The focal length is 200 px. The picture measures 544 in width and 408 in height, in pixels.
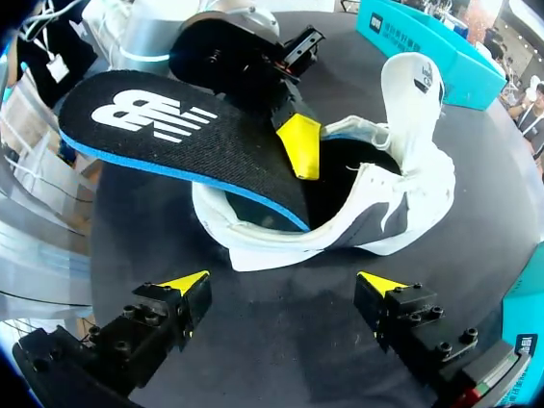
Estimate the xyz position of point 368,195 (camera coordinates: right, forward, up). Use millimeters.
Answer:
(59, 114, 5)

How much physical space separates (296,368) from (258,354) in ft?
0.14

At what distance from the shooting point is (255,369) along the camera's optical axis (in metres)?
0.16

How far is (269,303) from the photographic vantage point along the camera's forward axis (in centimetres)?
18.8

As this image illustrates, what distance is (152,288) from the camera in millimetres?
73

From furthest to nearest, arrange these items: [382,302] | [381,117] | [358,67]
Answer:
[358,67]
[381,117]
[382,302]

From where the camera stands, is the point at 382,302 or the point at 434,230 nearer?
the point at 382,302

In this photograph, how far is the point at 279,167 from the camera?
11.3cm

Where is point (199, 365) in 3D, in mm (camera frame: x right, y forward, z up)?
(-84, 163, -181)

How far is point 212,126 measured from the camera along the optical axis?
0.09 m

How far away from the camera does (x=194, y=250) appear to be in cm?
21.2

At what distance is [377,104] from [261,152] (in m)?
0.28

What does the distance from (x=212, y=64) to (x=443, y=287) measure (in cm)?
34.4

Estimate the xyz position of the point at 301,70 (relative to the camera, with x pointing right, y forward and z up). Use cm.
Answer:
(2.4, 14.3, 11.3)

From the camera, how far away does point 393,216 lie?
0.452 ft

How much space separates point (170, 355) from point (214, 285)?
11.4 centimetres

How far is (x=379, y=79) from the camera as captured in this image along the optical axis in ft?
0.99

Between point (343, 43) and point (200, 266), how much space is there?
21.77 inches

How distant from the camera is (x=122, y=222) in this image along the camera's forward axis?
0.23 metres

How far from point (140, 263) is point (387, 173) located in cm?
27.7

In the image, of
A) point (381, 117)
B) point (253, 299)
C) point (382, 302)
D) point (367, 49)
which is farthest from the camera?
point (367, 49)

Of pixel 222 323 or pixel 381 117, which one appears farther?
pixel 381 117

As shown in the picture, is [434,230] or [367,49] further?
[367,49]
